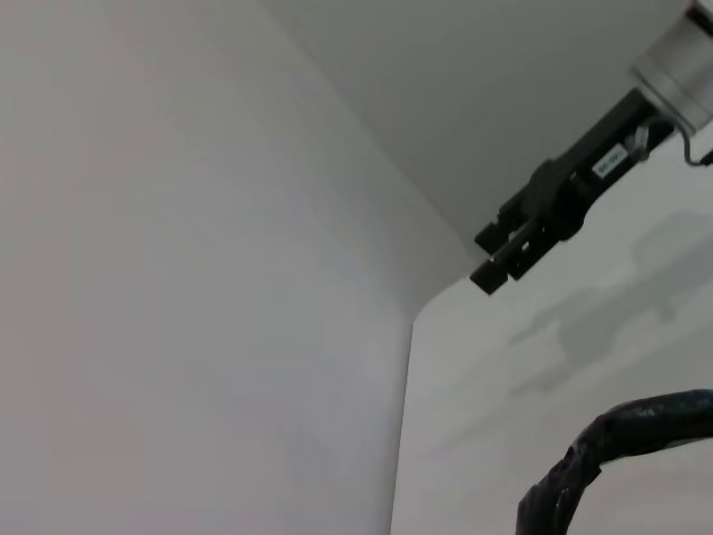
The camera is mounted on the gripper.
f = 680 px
**Question:** How far off is the spot at (421, 155) from whoever took this picture?
**Answer:** 102.1 cm

**Question:** How far off is the spot at (614, 283) from whoever took this picture?
**Answer:** 62.5 cm

**Question:** How far off is the spot at (276, 219) from whoever took this picture?
**Answer:** 74.8 cm

**Question:** How far off is the spot at (685, 67) from whoever took this picture?
**Answer:** 34.1 cm

